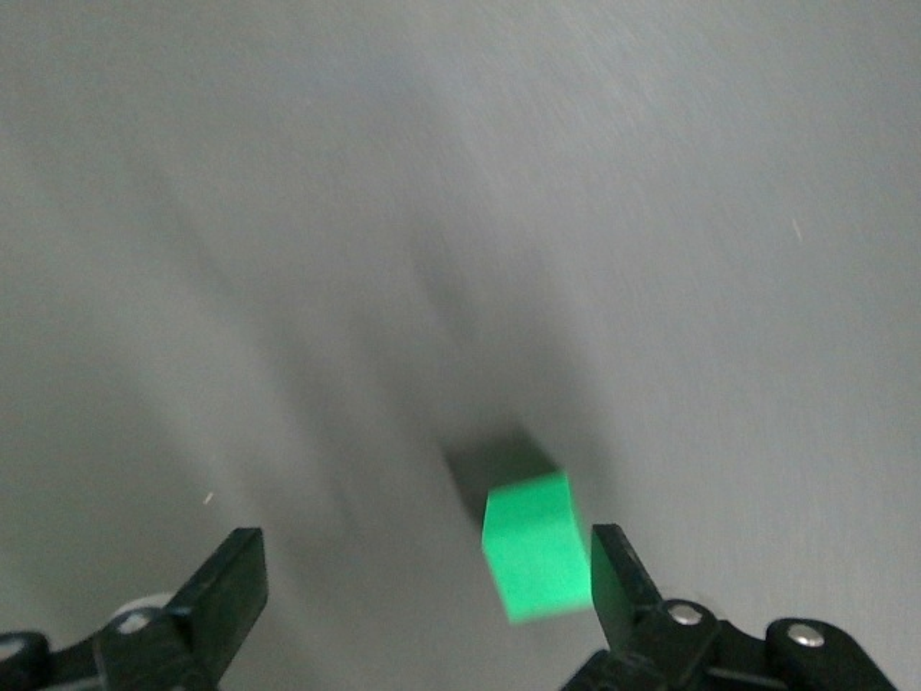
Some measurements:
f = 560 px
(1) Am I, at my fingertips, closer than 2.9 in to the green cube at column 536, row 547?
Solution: yes
